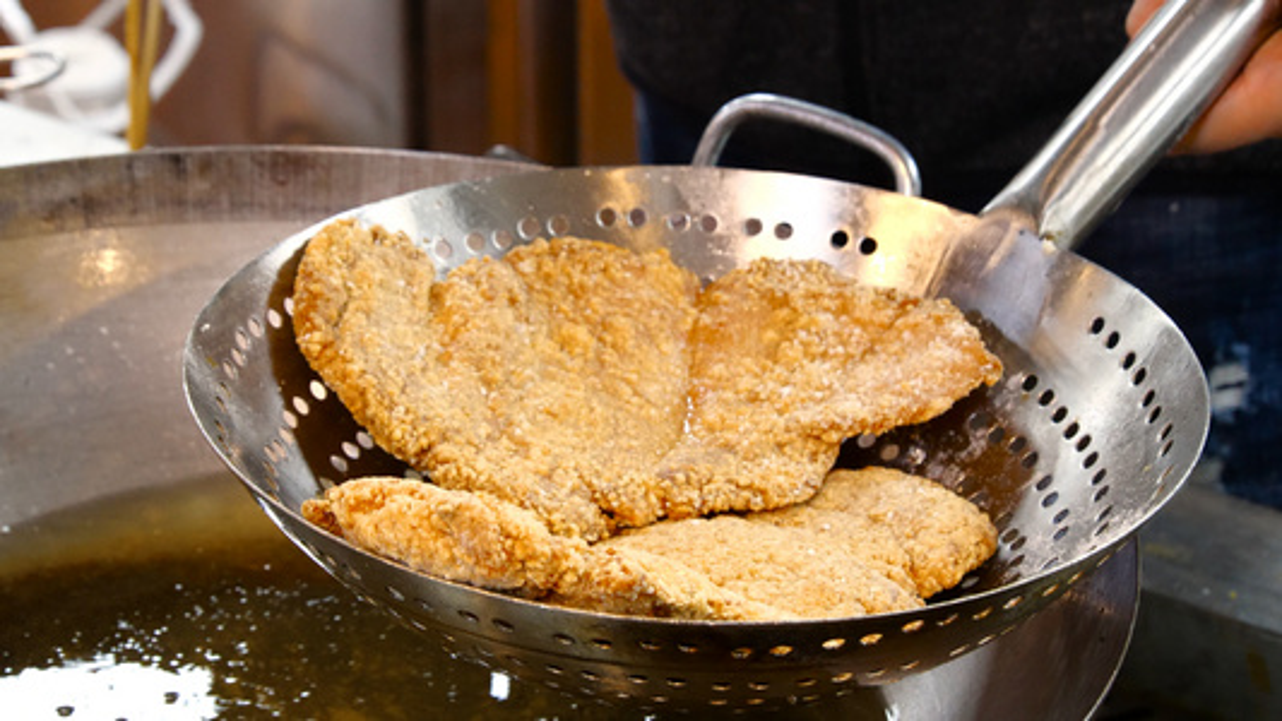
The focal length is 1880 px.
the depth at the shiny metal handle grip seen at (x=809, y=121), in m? That's 0.634 meters.
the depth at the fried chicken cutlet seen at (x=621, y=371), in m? That's 0.590 meters.
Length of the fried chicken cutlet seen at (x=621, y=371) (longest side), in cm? Roughly 21.2 centimeters.
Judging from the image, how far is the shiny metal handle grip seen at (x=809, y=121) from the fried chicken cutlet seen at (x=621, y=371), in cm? It comes to 11.4 centimeters.
